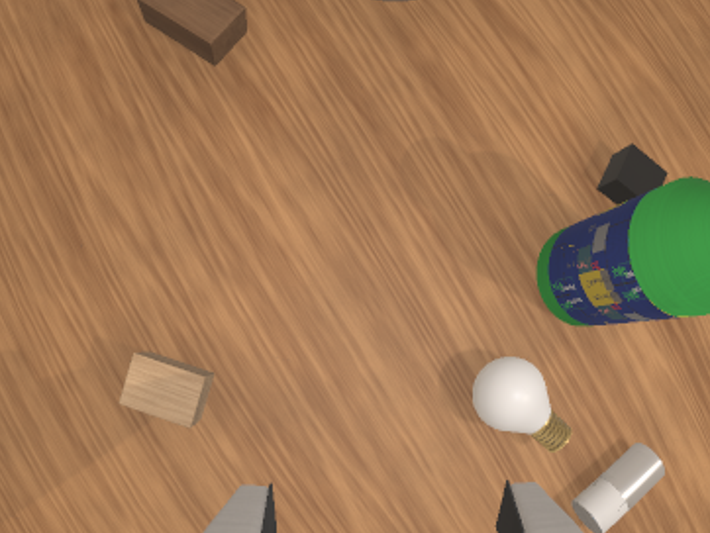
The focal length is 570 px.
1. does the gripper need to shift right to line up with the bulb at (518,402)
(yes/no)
yes
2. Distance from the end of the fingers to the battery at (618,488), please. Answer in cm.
around 19.3cm
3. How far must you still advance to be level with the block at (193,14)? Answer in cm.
around 19.1cm
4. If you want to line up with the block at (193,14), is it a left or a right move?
left
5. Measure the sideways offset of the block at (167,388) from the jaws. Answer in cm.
8.8cm left
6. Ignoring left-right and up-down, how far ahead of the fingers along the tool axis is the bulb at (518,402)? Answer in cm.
around 10.8cm
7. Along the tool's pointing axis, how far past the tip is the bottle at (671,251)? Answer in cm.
around 7.5cm
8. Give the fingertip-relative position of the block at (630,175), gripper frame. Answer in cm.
14.5cm right, then 4.9cm up, then 18.6cm forward
